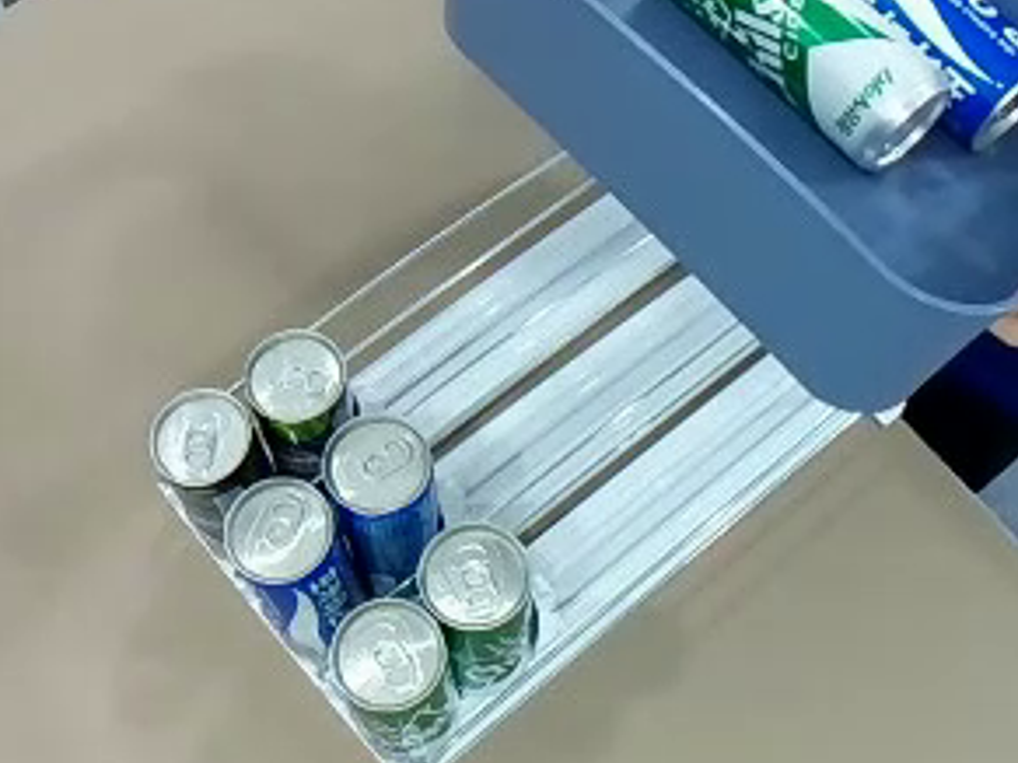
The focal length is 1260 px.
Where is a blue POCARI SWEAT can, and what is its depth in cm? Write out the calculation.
Pixel: (281, 540)
Edge pixels: (257, 590), (334, 535)
Size in the image = √((334 − 257)² + (590 − 535)²) = 95 px
Real size ≈ 4.4 cm
Distance from the camera = focal length × real size ÷ size in the image = 1260 × 4.4 ÷ 95 = 58.4 cm
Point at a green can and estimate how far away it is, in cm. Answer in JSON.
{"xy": [785, 15], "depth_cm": 47.2}
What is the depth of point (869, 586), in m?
0.731
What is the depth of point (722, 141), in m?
0.419
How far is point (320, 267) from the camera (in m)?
0.763
